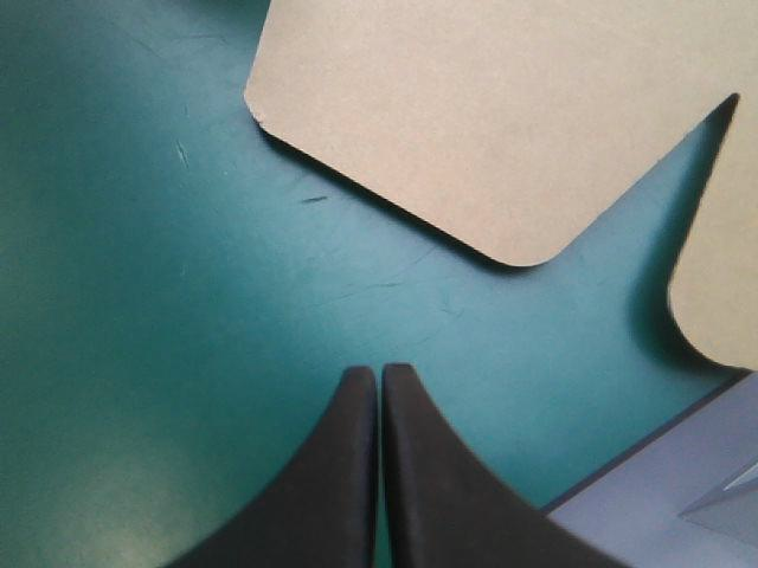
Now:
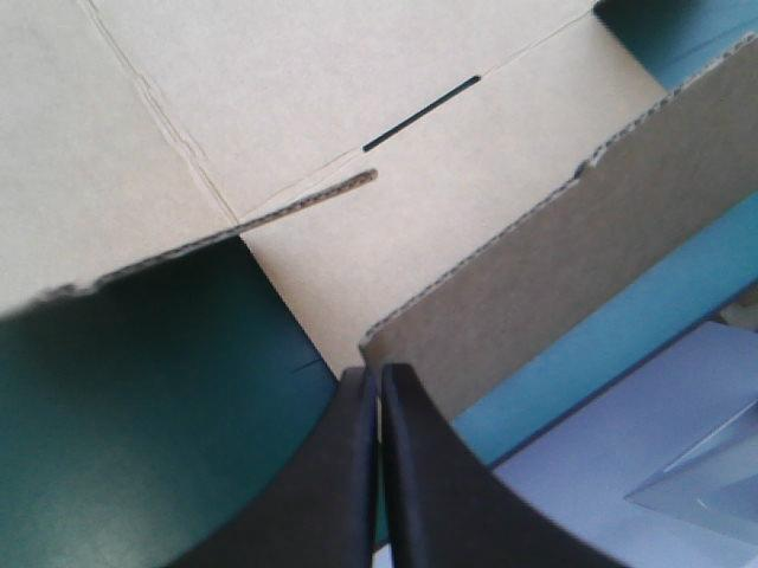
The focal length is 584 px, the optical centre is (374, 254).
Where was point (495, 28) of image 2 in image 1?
out of view
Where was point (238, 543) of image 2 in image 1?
on the gripper
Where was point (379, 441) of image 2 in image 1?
on the gripper
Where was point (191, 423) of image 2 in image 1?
[214, 440]
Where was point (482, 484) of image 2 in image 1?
on the gripper
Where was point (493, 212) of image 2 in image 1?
[556, 206]
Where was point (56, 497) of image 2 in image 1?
[65, 520]
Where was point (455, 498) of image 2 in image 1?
on the gripper
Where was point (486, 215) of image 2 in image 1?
[548, 210]
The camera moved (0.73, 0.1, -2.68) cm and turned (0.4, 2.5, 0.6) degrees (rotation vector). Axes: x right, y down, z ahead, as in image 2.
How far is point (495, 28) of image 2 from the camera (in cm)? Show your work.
In image 1: out of view, so can't triangulate
Depth: about 25.8 cm
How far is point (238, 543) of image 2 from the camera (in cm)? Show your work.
In image 1: it moves with the camera, so can't triangulate
Depth: about 6.2 cm
